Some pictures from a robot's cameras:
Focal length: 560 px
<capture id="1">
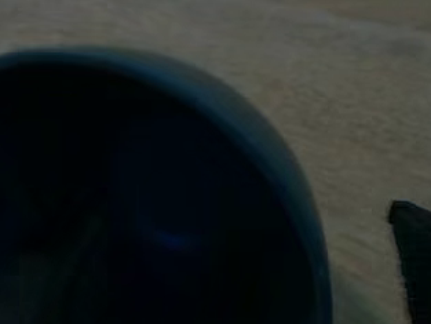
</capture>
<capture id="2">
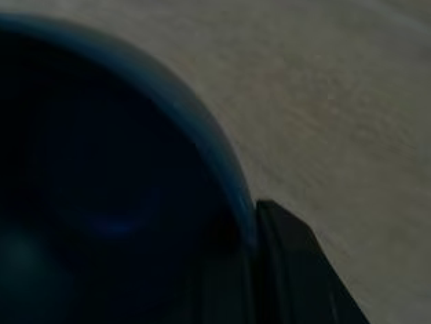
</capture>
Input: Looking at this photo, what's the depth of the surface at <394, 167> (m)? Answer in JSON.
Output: {"value_m": 0.182}
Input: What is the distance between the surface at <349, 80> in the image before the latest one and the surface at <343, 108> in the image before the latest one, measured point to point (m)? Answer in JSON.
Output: {"value_m": 0.013}
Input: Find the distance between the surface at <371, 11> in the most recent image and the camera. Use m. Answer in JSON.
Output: {"value_m": 0.214}
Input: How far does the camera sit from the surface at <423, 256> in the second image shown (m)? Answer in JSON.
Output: {"value_m": 0.169}
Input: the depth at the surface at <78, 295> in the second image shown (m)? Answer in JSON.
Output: {"value_m": 0.134}
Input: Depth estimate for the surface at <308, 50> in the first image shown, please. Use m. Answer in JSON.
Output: {"value_m": 0.203}
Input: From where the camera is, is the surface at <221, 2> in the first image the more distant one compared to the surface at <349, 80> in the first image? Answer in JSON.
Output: {"value": true}
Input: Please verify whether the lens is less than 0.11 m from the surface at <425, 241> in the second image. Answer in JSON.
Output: {"value": false}
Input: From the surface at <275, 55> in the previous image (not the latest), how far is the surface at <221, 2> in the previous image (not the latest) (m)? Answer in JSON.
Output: {"value_m": 0.039}
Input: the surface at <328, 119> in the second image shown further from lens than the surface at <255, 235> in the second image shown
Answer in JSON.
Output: {"value": true}
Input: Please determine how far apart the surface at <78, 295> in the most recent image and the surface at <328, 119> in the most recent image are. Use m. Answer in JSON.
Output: {"value_m": 0.102}
